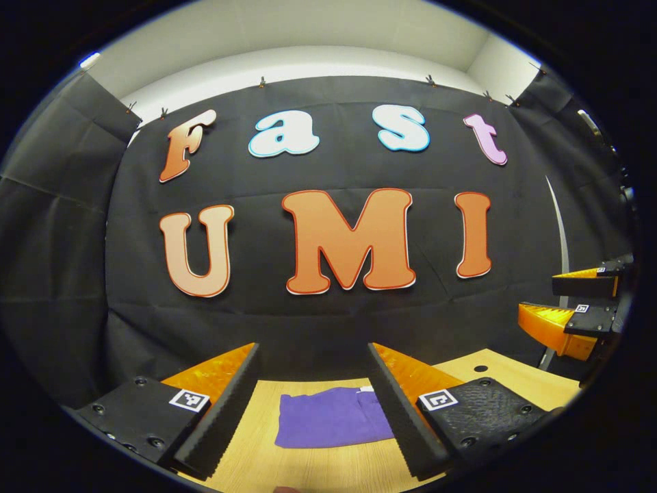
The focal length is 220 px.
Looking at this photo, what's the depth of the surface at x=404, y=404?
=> Approx. 6.4 cm
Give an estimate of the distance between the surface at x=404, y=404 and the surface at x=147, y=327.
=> Approx. 95.1 cm
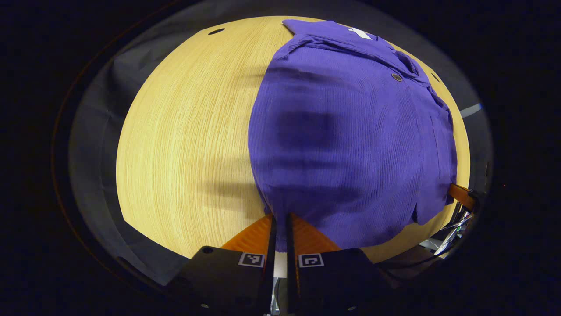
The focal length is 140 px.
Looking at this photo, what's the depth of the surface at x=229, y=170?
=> Approx. 14.7 cm
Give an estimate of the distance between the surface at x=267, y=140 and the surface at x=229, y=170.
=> Approx. 5.5 cm
